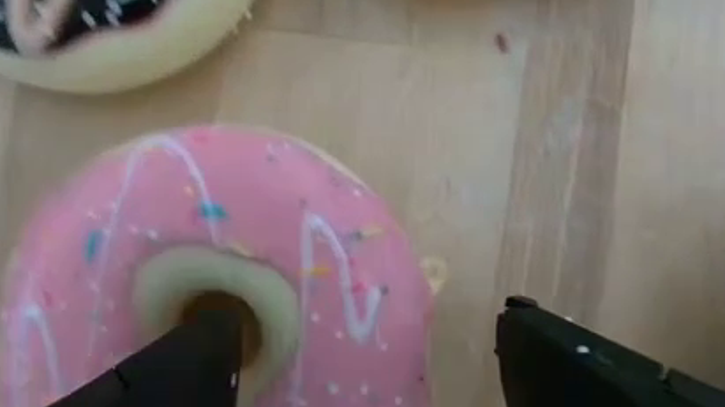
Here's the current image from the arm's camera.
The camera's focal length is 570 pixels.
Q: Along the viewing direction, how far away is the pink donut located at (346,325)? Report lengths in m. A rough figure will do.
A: About 0.10 m.
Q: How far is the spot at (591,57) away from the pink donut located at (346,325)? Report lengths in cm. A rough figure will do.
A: 8 cm
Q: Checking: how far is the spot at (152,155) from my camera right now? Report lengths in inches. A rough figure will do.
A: About 4 in.
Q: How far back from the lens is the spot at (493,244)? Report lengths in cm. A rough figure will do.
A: About 13 cm from the camera.
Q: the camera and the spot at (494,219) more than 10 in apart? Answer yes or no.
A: No
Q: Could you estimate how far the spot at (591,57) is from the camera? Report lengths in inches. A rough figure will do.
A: Looks like 5 in.
